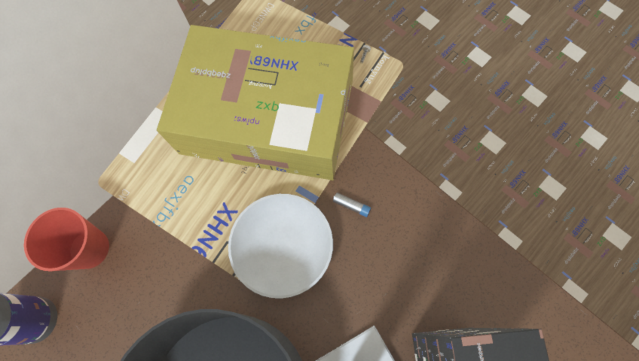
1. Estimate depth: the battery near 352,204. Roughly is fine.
595 millimetres
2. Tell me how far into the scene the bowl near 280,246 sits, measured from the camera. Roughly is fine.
591 millimetres
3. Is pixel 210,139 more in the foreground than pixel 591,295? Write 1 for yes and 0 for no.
1
